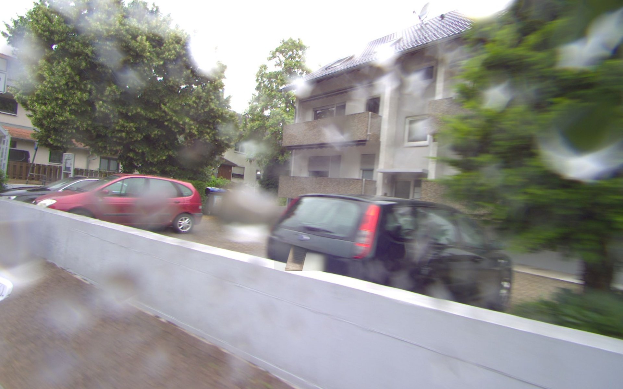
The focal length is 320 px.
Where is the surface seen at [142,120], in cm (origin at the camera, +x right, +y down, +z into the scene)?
(-739, -347, 1386)

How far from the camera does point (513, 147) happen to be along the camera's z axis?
219 centimetres

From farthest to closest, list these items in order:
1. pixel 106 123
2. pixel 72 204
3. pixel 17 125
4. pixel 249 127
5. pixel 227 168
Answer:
1. pixel 227 168
2. pixel 249 127
3. pixel 17 125
4. pixel 106 123
5. pixel 72 204

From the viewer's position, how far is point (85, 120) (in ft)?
41.1

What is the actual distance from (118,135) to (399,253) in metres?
13.7

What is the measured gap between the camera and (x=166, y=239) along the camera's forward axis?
855 centimetres

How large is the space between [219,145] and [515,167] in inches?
576

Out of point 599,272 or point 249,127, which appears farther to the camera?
point 249,127

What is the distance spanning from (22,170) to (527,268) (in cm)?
2379

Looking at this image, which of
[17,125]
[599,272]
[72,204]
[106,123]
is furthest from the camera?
[17,125]

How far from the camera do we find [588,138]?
1.92 m

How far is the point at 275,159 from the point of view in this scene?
27432mm

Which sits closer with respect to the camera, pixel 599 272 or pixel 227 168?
pixel 599 272

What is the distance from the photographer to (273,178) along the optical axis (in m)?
30.5

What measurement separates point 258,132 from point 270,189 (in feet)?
16.5

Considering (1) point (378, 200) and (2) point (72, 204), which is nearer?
(2) point (72, 204)

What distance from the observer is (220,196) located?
1693cm

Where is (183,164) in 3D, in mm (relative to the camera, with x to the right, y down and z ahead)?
(-6531, -1865, 16189)

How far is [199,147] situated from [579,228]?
53.2 feet

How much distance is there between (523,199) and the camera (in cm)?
209

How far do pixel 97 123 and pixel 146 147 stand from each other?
2.06m

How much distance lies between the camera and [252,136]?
95.7 feet

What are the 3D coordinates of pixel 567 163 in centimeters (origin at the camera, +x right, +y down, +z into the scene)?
(156, -24, 196)
